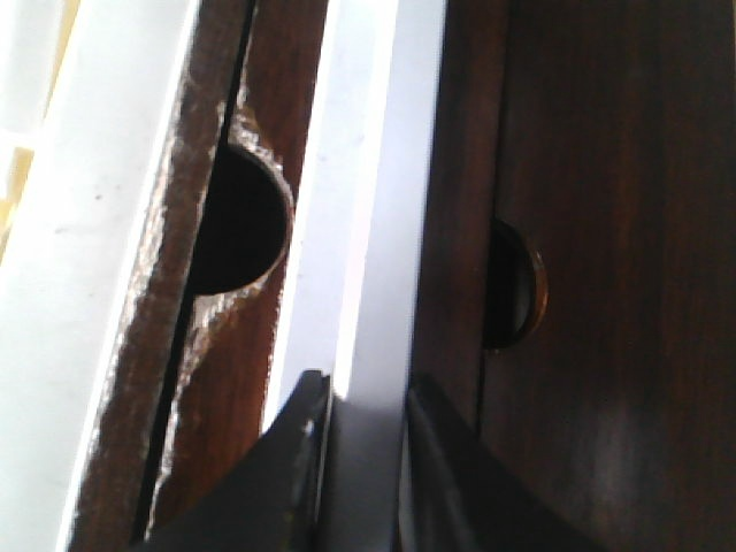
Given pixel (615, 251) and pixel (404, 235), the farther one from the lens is pixel (615, 251).
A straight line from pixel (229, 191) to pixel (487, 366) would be 3 inches long.
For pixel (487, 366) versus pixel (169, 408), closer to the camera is pixel (169, 408).
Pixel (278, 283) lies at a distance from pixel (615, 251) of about 4 inches.
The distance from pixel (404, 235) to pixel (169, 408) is 3 inches.
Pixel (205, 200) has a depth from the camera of 6 inches.
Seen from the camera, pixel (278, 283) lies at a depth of 6 inches.
